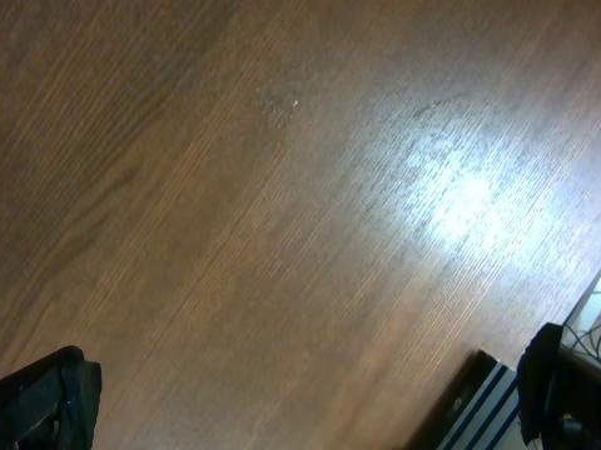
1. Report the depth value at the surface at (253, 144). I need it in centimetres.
27.9 centimetres from the camera.
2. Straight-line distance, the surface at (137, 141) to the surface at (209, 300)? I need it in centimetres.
About 12.1 centimetres, straight-line.
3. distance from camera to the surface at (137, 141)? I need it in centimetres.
Somewhere near 26.0 centimetres.
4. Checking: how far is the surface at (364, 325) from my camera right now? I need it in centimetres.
32.9 centimetres, roughly.
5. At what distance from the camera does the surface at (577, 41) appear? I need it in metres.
Close to 0.325 metres.
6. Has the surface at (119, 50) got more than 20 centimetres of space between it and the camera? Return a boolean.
True
